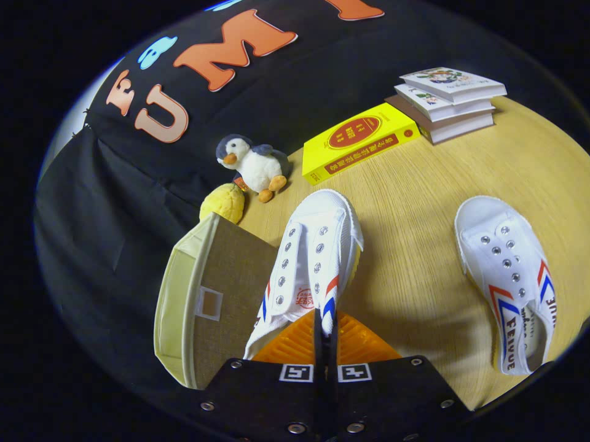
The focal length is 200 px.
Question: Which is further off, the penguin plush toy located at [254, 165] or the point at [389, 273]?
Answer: Looks like the penguin plush toy located at [254, 165].

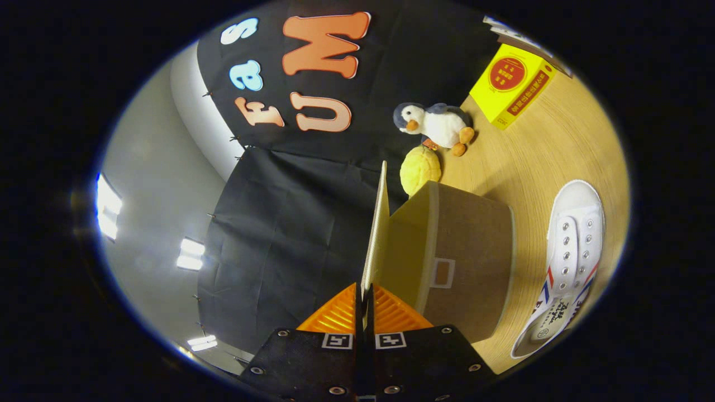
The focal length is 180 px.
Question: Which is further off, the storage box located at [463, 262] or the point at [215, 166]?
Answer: Looks like the point at [215, 166].

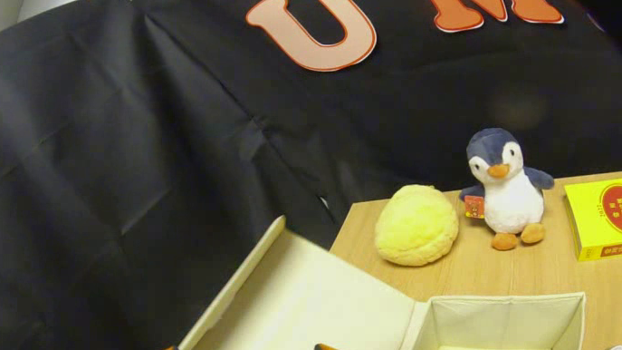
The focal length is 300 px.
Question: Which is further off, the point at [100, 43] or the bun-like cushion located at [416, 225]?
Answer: Looks like the point at [100, 43].

